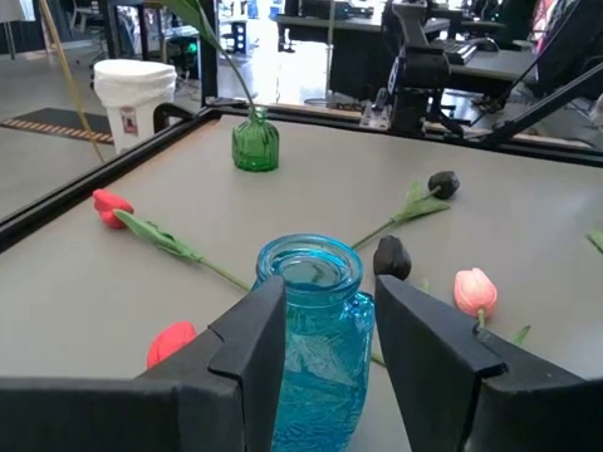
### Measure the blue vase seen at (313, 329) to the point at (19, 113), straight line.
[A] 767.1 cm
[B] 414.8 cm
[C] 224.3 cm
B

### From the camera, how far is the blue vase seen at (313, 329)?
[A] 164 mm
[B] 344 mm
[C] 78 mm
A

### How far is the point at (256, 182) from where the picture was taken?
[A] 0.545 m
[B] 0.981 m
A

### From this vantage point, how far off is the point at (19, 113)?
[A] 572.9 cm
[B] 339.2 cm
B

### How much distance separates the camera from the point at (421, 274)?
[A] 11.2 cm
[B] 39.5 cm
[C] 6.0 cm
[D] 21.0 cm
B

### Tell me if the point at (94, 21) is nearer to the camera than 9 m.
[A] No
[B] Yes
B

